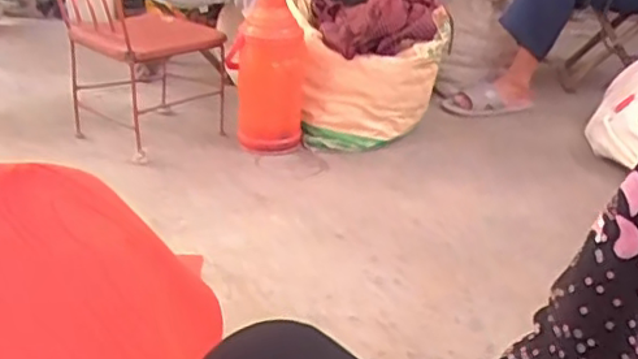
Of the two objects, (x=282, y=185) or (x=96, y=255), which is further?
(x=282, y=185)

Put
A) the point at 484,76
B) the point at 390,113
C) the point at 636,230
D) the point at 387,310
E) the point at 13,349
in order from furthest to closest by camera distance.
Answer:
the point at 484,76 > the point at 390,113 > the point at 387,310 > the point at 13,349 > the point at 636,230

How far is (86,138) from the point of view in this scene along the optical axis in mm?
1795

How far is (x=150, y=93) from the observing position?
2097mm

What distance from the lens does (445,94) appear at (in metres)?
1.985

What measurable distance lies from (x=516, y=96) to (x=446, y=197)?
1.696 ft

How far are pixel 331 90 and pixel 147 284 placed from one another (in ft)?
3.113

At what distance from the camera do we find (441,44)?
1713 mm

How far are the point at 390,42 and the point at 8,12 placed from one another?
1.626m

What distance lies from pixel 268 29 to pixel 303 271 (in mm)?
592

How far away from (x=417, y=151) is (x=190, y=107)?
56.9 cm

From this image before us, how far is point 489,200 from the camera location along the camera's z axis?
5.189ft

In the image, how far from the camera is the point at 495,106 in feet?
6.609

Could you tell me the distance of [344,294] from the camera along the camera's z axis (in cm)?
121.2

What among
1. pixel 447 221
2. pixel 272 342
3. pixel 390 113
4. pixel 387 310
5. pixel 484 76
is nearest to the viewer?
pixel 272 342

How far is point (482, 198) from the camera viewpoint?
1.593 metres

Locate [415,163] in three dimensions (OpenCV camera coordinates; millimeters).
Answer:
(227, -38, 1714)

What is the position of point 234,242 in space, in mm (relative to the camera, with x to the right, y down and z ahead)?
(-156, 116, 1332)

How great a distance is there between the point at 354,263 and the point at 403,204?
28.7 cm

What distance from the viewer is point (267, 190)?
5.070ft

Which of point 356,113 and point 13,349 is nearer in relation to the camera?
point 13,349

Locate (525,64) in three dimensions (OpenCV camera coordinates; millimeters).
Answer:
(547, -304, 1931)

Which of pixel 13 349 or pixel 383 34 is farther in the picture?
pixel 383 34
